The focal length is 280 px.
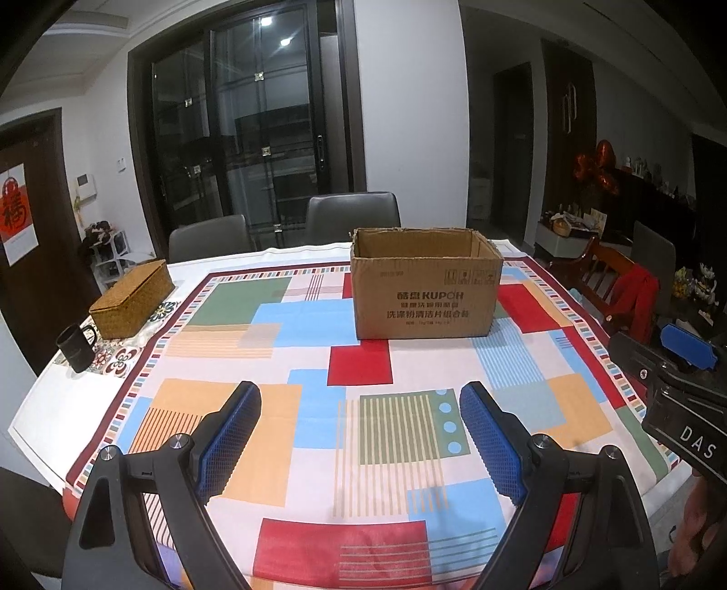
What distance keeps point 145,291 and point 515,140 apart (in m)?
3.511

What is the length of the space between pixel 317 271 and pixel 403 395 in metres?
0.436

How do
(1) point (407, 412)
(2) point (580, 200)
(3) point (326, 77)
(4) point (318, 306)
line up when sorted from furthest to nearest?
(2) point (580, 200)
(3) point (326, 77)
(4) point (318, 306)
(1) point (407, 412)

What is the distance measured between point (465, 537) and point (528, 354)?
1.047 ft

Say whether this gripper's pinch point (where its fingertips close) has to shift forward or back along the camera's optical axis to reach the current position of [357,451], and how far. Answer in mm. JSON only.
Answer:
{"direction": "forward", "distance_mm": 173}

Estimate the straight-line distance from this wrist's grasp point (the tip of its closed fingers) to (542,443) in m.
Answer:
0.086

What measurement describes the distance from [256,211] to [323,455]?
1690mm

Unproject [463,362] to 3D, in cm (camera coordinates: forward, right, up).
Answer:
(41.2, 16.2, -8.5)

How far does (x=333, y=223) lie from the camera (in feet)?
3.550

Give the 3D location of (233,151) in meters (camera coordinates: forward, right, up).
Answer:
(1.405, -0.784, 0.972)

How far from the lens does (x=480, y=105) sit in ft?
8.737

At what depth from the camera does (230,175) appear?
149.0 cm

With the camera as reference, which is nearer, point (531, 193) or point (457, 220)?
point (457, 220)

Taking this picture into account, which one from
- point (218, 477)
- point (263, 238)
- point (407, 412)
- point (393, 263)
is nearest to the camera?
point (218, 477)

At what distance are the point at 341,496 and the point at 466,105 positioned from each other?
5.586 feet

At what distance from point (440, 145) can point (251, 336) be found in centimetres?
139.5

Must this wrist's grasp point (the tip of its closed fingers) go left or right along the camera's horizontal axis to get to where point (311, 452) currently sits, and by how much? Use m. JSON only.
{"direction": "left", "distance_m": 0.058}

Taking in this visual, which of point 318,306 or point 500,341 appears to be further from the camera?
point 318,306

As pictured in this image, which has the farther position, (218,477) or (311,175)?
(311,175)

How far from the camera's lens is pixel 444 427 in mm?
321

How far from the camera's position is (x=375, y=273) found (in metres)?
0.397

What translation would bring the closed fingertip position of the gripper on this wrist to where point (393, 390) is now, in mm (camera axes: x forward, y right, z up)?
(251, 46, -80)

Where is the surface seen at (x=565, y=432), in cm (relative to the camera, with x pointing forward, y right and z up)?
(27.6, 27.9, -16.9)

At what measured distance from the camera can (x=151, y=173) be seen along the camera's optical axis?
1.391 meters

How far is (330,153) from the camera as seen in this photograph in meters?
1.421

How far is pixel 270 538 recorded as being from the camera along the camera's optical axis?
207 mm

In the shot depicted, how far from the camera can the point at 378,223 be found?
107.5cm
